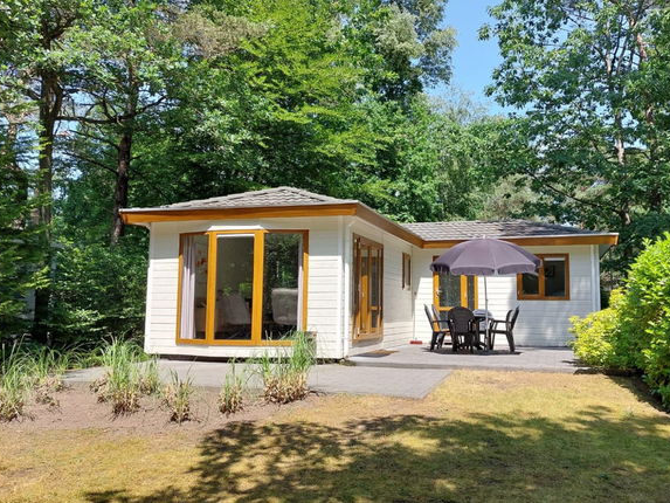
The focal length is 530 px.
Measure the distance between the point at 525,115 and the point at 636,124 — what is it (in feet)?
11.0

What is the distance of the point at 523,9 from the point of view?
1802 centimetres

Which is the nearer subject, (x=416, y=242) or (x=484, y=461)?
(x=484, y=461)

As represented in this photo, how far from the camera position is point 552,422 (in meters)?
4.58

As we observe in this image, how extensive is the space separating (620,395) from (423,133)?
1634 centimetres

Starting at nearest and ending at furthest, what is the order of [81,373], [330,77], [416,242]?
[81,373] → [416,242] → [330,77]

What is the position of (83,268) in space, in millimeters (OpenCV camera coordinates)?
(-4669, 315, 10167)

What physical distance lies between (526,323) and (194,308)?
7.02 meters

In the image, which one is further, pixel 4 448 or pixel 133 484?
pixel 4 448

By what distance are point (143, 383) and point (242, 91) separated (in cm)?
932

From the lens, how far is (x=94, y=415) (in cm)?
509

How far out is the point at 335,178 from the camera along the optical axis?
16.7 meters

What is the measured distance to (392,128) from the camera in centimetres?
1979

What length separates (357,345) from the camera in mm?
9103

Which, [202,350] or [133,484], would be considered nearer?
[133,484]

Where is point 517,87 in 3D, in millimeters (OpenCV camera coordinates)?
(6106, -5494, 17327)

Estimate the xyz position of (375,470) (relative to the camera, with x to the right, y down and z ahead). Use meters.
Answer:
(0.27, 1.43, 3.45)

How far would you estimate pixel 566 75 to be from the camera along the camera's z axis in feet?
50.9

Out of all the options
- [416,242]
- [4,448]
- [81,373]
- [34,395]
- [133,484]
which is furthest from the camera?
[416,242]

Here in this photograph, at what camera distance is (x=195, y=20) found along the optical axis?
1185 centimetres

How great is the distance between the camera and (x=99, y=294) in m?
10.4

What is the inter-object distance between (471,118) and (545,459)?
27.5 m

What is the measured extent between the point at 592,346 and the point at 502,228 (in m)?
5.82
